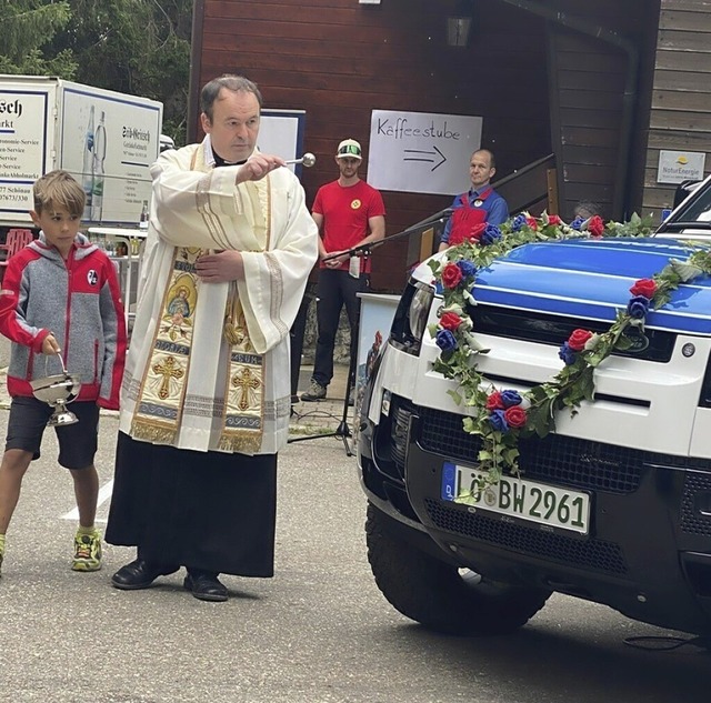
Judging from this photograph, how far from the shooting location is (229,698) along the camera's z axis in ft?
12.8

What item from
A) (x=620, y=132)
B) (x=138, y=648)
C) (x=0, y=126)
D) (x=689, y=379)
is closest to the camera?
(x=689, y=379)

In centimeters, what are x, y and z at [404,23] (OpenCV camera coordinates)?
(46, -307, 1340)

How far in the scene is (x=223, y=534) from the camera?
196 inches

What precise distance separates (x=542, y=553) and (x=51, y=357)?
2065mm

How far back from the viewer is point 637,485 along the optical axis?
350 cm

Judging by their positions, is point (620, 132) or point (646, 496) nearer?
point (646, 496)

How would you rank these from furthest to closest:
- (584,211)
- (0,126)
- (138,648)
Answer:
(0,126) > (584,211) > (138,648)

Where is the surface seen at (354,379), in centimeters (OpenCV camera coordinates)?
(0, 17, 859)

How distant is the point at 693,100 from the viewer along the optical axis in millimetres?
10219

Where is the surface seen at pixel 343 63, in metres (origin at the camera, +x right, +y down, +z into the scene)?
(-0.11, -2.72, 13.48)

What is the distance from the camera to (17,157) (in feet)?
54.9

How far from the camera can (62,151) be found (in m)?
16.8

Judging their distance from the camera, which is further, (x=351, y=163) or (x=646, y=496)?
(x=351, y=163)

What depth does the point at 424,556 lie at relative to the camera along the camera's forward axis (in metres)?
4.59

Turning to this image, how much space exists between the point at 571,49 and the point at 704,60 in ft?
4.31

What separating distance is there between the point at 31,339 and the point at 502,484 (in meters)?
1.91

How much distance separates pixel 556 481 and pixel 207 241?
167 centimetres

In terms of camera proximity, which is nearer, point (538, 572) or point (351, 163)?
point (538, 572)

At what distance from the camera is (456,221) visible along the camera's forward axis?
991 cm

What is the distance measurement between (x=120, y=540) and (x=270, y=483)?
564mm

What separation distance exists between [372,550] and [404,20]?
31.3 ft

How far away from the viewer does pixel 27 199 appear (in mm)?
16734
